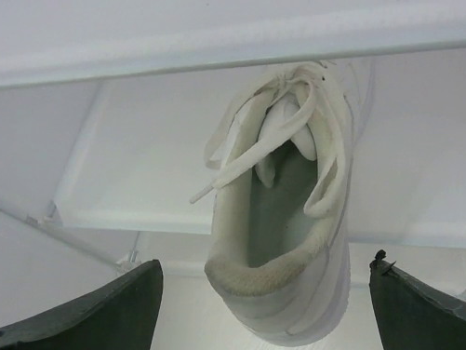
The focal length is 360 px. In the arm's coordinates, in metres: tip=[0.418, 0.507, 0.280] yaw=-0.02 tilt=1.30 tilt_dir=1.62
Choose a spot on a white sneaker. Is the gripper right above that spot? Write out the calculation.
White sneaker: at (276, 265)
Where the gripper would land: (265, 265)
Gap right in the image ≈ 0.005 m
Gap up in the image ≈ -0.001 m
Image right, in the arm's axes = (cos(yaw), sin(yaw)) = (cos(-0.02), sin(-0.02)) = (1.000, -0.020)
Image up, in the arm's axes = (-sin(yaw), cos(yaw)) = (0.020, 1.000)
Move = gap right · image right + gap up · image up = 0.005 · (1.000, -0.020) + (-0.001) · (0.020, 1.000) = (0.005, -0.001) m
New position = tip + move = (0.418, 0.507) + (0.005, -0.001) = (0.423, 0.506) m
Distance to move = √(0.005² + (-0.001)²) = 0.005 m
Lined up (within 0.02 m)? 0.005 < 0.02, so yes
